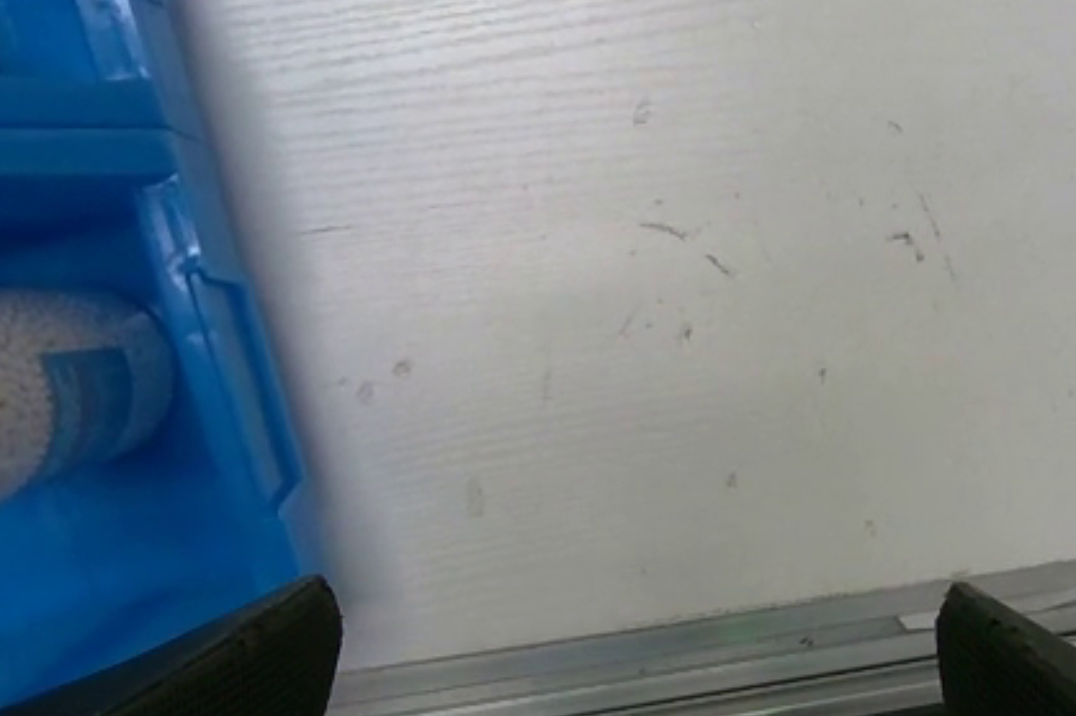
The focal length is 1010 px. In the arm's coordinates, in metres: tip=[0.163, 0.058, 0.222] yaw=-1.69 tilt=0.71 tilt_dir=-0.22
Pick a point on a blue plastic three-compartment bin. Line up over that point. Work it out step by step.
Blue plastic three-compartment bin: pixel (55, 168)
Spot straight below the gripper: (611, 431)
Offset right in the picture ≈ -0.139 m
Offset up in the picture ≈ 0.077 m
Picture right, in the arm's axes = (cos(yaw), sin(yaw)) = (cos(-1.69), sin(-1.69)) = (-0.119, -0.993)
Picture up, in the arm's axes = (-sin(yaw), cos(yaw)) = (0.993, -0.119)
Move = offset right · picture right + offset up · picture up = -0.139 · (-0.119, -0.993) + 0.077 · (0.993, -0.119) = (0.093, 0.129) m
Goal = tip + move = (0.163, 0.058) + (0.093, 0.129) = (0.256, 0.187) m
Length of the move = √(0.093² + 0.129²) = 0.159 m
Lined up already (within 0.02 m)? 0.159 ≥ 0.02, so no
